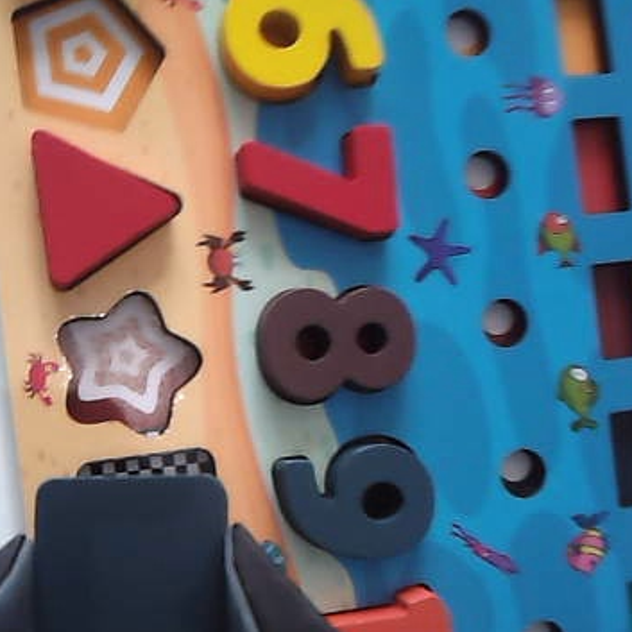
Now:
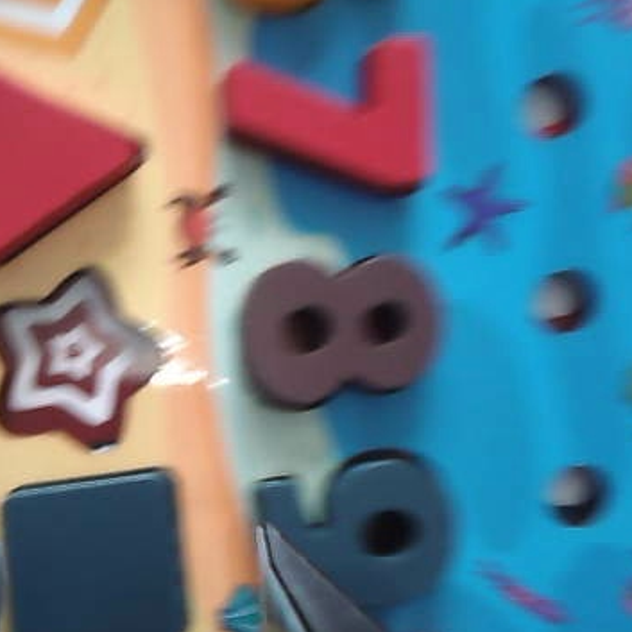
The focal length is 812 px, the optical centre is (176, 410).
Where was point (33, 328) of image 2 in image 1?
[94, 338]
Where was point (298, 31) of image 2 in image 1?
[294, 116]
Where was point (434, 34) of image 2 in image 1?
[397, 119]
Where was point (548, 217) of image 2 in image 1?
[488, 258]
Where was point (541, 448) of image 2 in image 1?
[491, 437]
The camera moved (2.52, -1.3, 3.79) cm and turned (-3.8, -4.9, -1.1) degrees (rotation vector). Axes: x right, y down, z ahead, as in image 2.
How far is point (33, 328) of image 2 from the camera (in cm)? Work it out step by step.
Match in image 1: (94, 338)
Lens distortion: small
With the camera's turn undone = (94, 338) rotated by (3.8, 4.9, 1.1) degrees = (165, 283)
Shift in x = 165 - 33 = 132 px
Pixels from centre = 165 - 176 = -11 px
Depth = (focal length * move right - pixels from centre * move ahead) / shift = (812 * 2.52 - (-11) * 3.79) / 132 = (2046.24 - (-41.69)) / 132 = 2087.93 / 132 = 15.8 cm
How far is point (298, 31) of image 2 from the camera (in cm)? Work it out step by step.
Match in image 1: (294, 116)
Lens distortion: small
With the camera's turn undone = (294, 116) rotated by (3.8, 4.9, 1.1) degrees = (377, 51)
Shift in x = 377 - 298 = 79 px
Pixels from centre = 377 - 176 = 201 px
Depth = (focal length * move right - pixels from centre * move ahead) / shift = (812 * 2.52 - 201 * 3.79) / 79 = (2046.24 - 761.79) / 79 = 1284.45 / 79 = 16.3 cm
